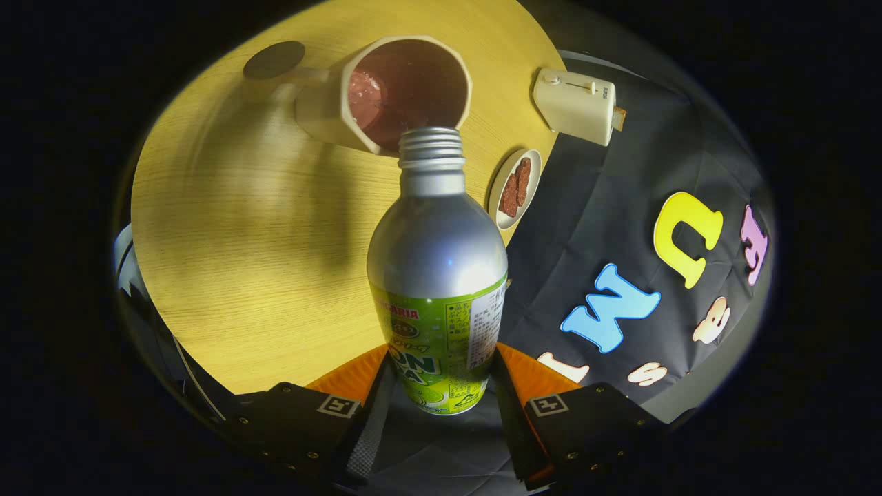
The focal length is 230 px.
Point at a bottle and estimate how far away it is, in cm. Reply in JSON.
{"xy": [436, 252], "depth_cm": 7.6}
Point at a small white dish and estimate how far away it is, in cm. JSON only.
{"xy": [506, 221], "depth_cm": 50.0}
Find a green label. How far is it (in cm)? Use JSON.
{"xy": [439, 329], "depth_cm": 8.6}
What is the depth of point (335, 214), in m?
0.218
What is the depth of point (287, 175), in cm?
15.6
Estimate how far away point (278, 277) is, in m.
0.196
